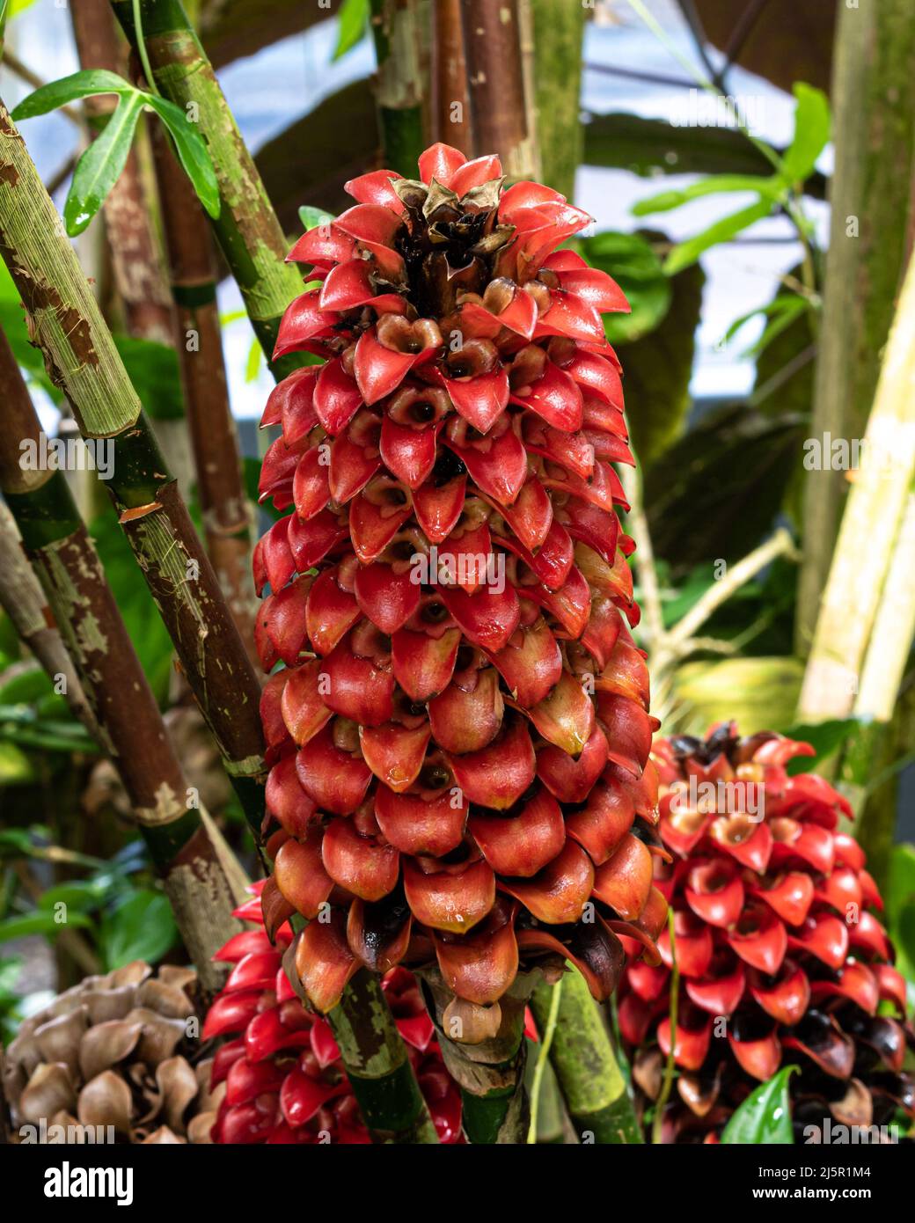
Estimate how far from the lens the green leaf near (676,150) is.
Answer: 96.6 cm
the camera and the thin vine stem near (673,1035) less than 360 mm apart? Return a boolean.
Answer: false
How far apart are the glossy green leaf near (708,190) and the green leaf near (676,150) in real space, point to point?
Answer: 21.7 cm
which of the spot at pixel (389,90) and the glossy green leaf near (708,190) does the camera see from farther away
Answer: the glossy green leaf near (708,190)
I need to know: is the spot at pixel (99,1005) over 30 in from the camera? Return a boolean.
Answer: false
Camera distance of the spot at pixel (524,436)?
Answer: 37.7 cm
